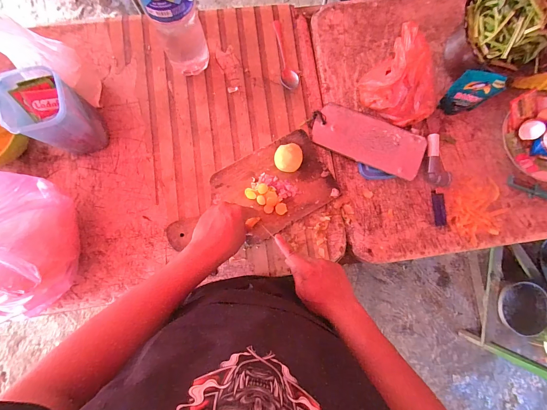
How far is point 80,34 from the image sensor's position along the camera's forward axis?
0.58 meters

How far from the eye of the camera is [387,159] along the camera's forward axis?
564 millimetres

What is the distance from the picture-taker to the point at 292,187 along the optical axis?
0.55m

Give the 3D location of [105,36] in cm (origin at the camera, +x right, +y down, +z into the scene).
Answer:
(-35.7, -36.0, 58.1)

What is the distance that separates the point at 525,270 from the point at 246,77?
148.3cm

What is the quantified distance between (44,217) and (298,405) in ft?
1.52

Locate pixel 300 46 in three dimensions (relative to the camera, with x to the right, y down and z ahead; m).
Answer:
(0.059, -0.356, 0.609)

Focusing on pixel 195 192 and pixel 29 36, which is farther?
pixel 195 192

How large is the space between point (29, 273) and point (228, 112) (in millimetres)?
433

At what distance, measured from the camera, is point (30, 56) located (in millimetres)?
409

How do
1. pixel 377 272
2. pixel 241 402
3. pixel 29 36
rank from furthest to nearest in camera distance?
1. pixel 377 272
2. pixel 29 36
3. pixel 241 402

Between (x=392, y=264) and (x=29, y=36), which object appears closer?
(x=29, y=36)

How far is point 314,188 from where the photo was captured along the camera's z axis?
0.56 metres

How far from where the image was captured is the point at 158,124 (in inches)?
22.48

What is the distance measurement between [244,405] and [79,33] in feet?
2.45

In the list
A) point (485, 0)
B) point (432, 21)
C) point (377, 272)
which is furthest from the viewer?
point (377, 272)

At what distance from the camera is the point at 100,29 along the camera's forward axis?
582mm

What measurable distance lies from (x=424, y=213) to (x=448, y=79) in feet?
1.01

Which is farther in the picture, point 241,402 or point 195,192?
point 195,192

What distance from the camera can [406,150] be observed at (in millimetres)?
565

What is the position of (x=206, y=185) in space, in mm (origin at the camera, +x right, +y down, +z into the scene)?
(-137, -41, 561)

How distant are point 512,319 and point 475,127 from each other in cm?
123.6

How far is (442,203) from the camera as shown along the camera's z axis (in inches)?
22.23
